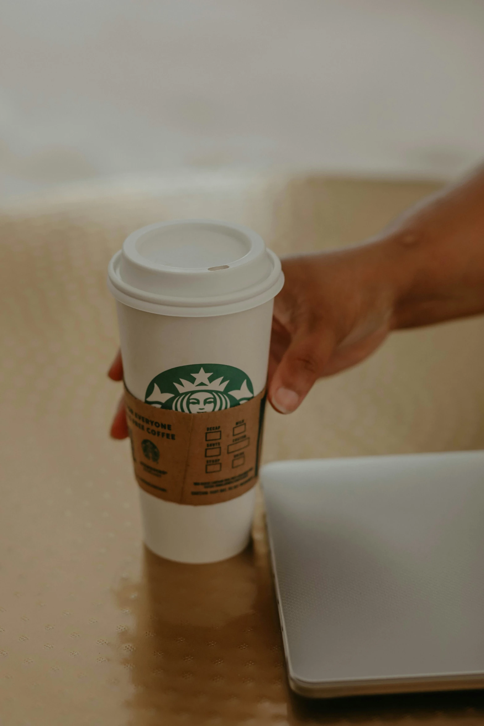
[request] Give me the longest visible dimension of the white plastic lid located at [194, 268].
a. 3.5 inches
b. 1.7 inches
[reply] a
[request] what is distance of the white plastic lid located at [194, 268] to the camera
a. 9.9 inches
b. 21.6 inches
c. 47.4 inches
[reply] b
